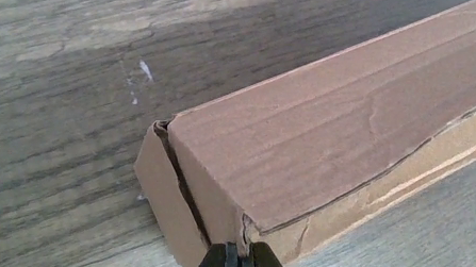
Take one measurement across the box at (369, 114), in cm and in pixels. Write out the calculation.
True size ≈ 5.2 cm
Edges: (345, 50), (402, 198)
Apparent size = √((402 − 345)² + (198 − 50)²) = 159 px
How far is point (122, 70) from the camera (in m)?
0.21
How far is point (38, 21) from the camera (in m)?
0.21
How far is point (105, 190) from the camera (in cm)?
19.8
